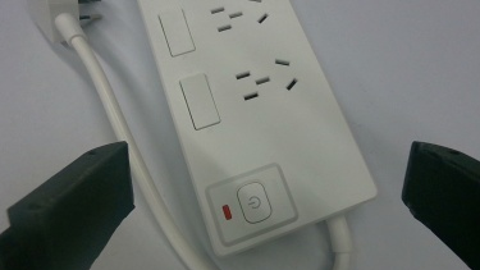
Operator: Determine whether the power button at <254, 204> is narrower than 3 centimeters. (Y/N)
Robot: Y
Operator: What's the span of the power button at <254, 204> along its longest direction? I need it in centimetres. Roughly is fine.
Robot: 2 centimeters
